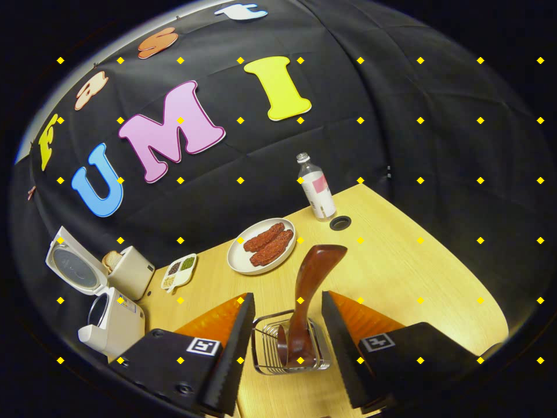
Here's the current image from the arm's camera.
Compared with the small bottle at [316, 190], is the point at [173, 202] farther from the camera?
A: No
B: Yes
B: Yes
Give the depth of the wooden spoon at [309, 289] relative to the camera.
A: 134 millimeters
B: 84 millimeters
A: 134 millimeters
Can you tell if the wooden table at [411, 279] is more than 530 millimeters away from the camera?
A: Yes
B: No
B: No
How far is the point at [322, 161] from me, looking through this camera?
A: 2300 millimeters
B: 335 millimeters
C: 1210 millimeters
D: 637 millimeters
D: 637 millimeters
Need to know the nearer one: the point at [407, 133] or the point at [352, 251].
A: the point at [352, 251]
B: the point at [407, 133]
A: the point at [352, 251]
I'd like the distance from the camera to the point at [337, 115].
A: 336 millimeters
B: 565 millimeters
B: 565 millimeters
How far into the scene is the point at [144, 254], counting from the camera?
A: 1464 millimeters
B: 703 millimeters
B: 703 millimeters
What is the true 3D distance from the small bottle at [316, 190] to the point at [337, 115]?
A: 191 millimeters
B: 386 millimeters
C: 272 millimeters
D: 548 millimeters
B: 386 millimeters
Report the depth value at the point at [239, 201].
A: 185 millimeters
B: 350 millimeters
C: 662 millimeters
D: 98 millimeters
C: 662 millimeters
